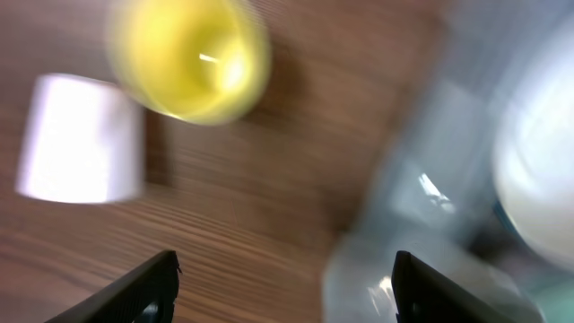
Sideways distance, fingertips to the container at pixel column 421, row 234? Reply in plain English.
Roughly 133 millimeters to the right for the container at pixel column 421, row 234.
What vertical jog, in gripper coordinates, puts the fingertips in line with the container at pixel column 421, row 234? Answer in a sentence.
In the tool frame, the vertical correction needed to align with the container at pixel column 421, row 234 is 119 millimeters down.
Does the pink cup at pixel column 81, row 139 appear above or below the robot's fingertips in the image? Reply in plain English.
The pink cup at pixel column 81, row 139 appears above the robot's fingertips in the image.
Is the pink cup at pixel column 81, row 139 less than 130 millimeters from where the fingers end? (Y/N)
N
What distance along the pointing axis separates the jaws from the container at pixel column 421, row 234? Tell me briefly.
156 millimeters ahead.
